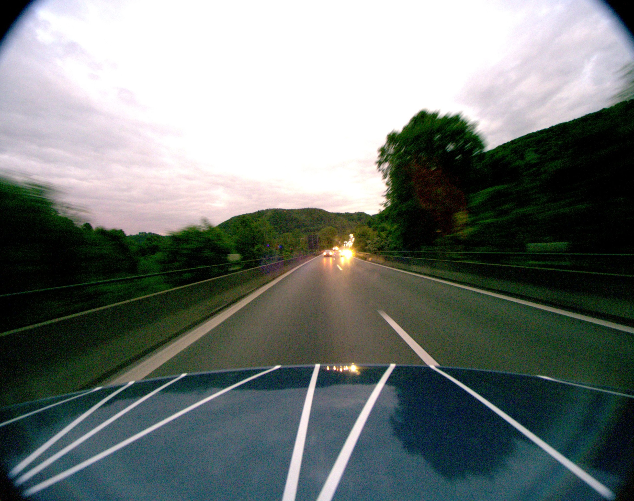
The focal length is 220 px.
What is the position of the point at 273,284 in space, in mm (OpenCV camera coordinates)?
(-2287, 1589, 11334)

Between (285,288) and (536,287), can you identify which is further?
(285,288)

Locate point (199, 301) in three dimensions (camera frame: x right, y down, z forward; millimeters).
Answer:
(-2849, 1167, 5326)

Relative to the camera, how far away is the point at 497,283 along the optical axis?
7.18 meters

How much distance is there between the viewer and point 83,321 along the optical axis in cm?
995

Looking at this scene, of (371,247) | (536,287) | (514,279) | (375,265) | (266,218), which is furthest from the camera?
(266,218)

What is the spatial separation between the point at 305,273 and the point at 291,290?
6.53 m

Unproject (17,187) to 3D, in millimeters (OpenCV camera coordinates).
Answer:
(-11430, -2476, 8467)

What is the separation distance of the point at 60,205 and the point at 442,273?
1852 centimetres

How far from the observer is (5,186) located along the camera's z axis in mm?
8026

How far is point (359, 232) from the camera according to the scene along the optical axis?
5671 centimetres

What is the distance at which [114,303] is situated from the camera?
34.7ft

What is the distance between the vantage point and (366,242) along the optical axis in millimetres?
49711

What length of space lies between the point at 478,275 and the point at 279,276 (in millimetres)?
9986

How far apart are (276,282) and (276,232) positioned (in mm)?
54345

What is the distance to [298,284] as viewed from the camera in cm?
1107

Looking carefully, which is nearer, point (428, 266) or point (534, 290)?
point (534, 290)

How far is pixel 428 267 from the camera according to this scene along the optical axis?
11817mm

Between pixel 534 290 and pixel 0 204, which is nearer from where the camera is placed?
pixel 534 290

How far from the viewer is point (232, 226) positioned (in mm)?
71772

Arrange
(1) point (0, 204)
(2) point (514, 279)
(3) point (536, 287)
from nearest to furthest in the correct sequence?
(3) point (536, 287) → (2) point (514, 279) → (1) point (0, 204)

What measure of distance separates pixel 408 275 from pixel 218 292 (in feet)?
33.3

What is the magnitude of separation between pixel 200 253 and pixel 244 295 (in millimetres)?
10065
